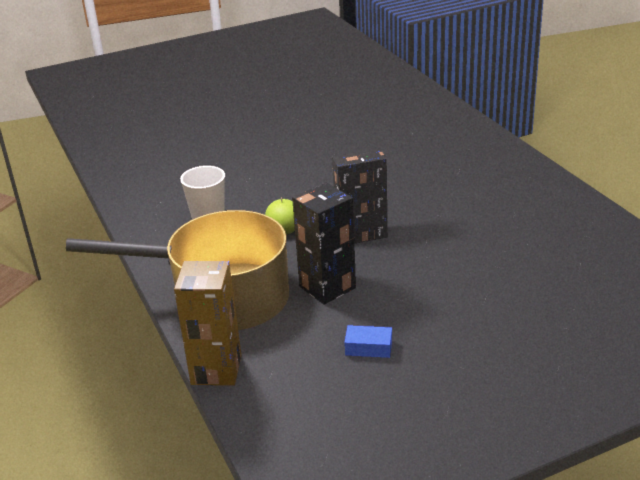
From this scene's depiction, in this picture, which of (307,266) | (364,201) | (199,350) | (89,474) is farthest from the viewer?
(89,474)

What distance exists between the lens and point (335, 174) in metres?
1.666

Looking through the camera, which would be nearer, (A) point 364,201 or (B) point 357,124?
(A) point 364,201

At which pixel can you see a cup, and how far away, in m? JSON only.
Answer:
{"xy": [204, 190], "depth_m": 1.717}

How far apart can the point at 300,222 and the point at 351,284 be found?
6.06 inches

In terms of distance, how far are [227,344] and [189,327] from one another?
0.205 feet

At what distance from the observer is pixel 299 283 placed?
1.623 meters

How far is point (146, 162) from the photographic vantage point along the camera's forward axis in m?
2.047

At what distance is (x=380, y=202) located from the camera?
1.698 m

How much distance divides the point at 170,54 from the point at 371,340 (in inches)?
55.01

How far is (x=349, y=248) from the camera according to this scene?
1.562 meters

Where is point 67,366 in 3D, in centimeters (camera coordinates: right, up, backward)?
(-66.8, -33.5, -243.6)

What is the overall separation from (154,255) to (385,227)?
44.4 centimetres

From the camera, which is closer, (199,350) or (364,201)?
(199,350)

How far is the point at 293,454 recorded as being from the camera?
51.14 inches

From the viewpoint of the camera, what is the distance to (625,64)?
386.1 centimetres

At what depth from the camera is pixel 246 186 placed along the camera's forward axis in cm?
193.5

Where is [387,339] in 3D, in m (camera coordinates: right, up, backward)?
(0.107, -0.157, -1.455)
